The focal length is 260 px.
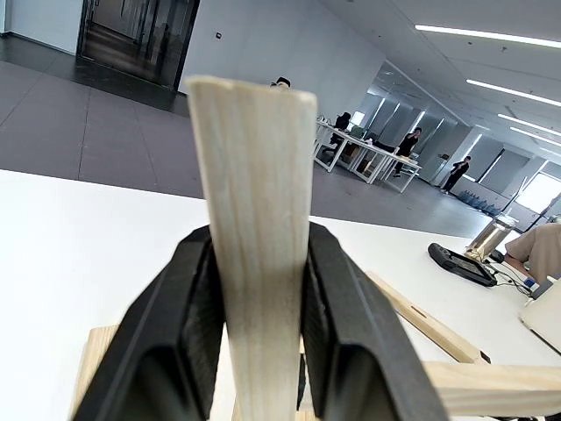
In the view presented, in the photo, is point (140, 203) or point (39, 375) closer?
point (39, 375)

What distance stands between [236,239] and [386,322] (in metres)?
0.039

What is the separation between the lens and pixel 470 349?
18.72 inches

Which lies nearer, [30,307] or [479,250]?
[30,307]

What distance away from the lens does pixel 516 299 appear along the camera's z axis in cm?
92.5

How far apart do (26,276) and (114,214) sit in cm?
15.4

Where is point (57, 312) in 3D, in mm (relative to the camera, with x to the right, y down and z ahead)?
(-204, 87, 248)

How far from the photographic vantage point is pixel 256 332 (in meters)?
0.080

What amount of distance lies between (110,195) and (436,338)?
0.611 meters

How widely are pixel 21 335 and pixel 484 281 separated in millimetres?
1094

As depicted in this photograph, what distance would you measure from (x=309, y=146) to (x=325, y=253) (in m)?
0.028

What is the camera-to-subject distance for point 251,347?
0.083 m

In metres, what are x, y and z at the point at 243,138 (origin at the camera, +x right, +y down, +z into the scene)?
(-0.007, -0.018, 0.059)

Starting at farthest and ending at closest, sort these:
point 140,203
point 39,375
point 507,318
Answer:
1. point 507,318
2. point 140,203
3. point 39,375

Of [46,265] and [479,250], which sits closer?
[46,265]

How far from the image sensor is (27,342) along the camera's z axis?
21.6 centimetres

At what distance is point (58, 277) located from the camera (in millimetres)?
279

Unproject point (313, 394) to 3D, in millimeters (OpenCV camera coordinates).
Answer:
(10, 45, 68)

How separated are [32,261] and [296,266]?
1.113 ft

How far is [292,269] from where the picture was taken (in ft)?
0.231

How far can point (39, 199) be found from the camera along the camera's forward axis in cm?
36.0

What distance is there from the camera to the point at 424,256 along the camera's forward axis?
0.888m

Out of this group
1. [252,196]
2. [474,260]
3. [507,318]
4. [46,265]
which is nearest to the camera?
[252,196]
